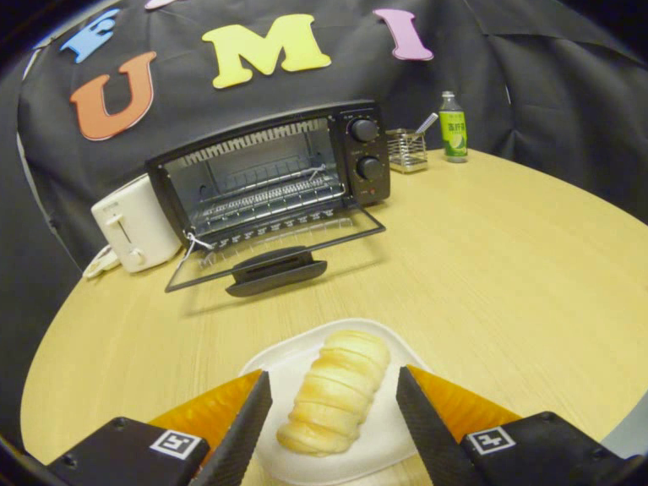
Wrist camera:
- Check whether the distance from the camera to the surface at (x=476, y=384) exceeds 10 in. (yes/no)
- No
- For my depth test, please say which of the surface at (x=474, y=388) and the surface at (x=438, y=206) is the farther object.
- The surface at (x=438, y=206)
- From this vantage point, how far off is the surface at (x=393, y=292)?
- Approximately 10.0 in
- Please tell me whether the surface at (x=390, y=121) or the surface at (x=290, y=214) is farther from the camera.
- The surface at (x=390, y=121)
- At what distance from the camera does the surface at (x=334, y=395) appear?
- Approximately 5.3 in
